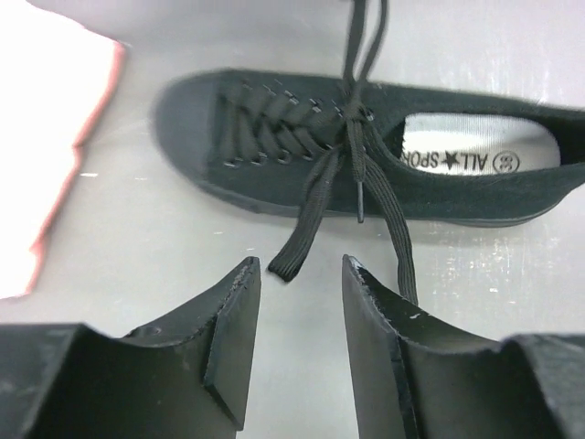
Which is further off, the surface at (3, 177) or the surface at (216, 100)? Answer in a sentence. Checking the surface at (3, 177) against the surface at (216, 100), the farther from the camera turns out to be the surface at (3, 177).
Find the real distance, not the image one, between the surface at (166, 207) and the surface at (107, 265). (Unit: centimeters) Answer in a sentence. The Euclidean distance from the surface at (166, 207) to the surface at (107, 265) measures 7.0 centimetres.
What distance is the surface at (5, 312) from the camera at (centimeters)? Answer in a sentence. The z-distance from the camera to the surface at (5, 312) is 30.9 centimetres.
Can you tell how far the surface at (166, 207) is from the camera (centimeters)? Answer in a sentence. Looking through the camera, the surface at (166, 207) is about 27.3 centimetres away.
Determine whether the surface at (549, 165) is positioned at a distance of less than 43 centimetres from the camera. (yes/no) Yes
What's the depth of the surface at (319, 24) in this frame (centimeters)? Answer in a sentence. The distance from the camera to the surface at (319, 24) is 25.3 centimetres.
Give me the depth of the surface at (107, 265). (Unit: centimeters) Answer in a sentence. Measured from the camera, the surface at (107, 265) is 28.4 centimetres away.
